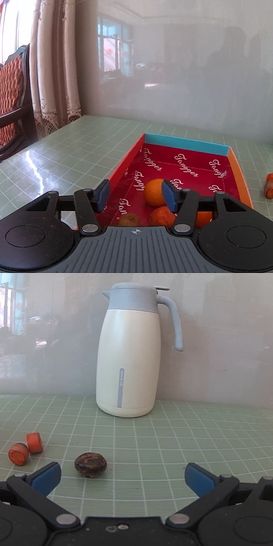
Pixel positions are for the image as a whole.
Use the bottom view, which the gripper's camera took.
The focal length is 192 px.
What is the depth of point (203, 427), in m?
0.376
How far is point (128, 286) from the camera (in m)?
0.284
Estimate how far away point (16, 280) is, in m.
0.346
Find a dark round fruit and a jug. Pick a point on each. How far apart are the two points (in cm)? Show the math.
Dark round fruit: at (91, 465), depth ~ 22.6 cm
Jug: at (128, 360), depth ~ 33.6 cm
Offset in the image plane ~ 17.0 cm
Depth offset = 33.6 - 22.6 = 11.0 cm
Distance = sqrt(offset in the image plane**2 + depth offset**2) = sqrt(17.0**2 + 11.0**2) = 20.2 cm
